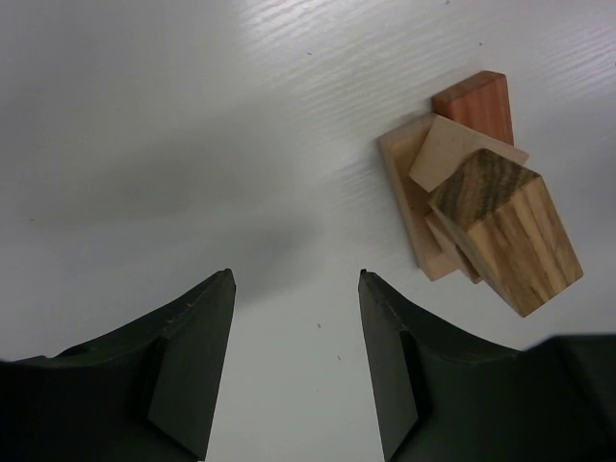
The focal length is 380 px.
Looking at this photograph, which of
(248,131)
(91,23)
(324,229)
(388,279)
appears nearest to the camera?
(91,23)

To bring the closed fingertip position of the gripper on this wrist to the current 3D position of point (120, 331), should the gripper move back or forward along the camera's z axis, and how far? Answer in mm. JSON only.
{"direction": "back", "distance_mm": 62}

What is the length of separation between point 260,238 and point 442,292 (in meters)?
0.126

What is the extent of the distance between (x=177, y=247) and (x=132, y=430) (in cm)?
12.3

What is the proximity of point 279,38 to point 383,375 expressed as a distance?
0.128 metres

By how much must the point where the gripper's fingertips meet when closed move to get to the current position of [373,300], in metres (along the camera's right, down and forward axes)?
(0.026, 0.003, -0.034)

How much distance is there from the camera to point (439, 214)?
14.2 centimetres

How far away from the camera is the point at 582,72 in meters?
0.187

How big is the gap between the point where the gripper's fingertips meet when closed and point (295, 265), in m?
0.055

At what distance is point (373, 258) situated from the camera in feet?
0.705

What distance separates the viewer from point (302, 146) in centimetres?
17.3

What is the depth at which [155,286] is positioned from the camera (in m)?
0.191

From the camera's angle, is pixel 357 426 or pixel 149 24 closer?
pixel 149 24

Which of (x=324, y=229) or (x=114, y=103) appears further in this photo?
(x=324, y=229)

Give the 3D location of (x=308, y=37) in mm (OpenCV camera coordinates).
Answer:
(-1, -78, 150)

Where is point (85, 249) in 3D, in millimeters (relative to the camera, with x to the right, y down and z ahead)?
(-105, 8, 173)

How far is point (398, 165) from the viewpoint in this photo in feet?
0.562

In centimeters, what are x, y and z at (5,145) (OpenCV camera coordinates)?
(-11.9, -3.3, 14.5)

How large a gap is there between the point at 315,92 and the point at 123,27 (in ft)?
0.249

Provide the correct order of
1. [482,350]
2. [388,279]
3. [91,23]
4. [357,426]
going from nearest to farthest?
1. [482,350]
2. [91,23]
3. [388,279]
4. [357,426]

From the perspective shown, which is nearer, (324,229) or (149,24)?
(149,24)

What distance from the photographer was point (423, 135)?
0.169m

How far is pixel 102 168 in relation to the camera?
0.157 meters

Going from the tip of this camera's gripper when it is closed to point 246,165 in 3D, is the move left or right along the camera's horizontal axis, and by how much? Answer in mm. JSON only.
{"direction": "left", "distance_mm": 23}

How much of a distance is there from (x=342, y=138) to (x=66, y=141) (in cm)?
11.5

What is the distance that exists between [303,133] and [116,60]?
0.256 feet

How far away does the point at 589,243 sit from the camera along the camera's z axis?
0.251 metres
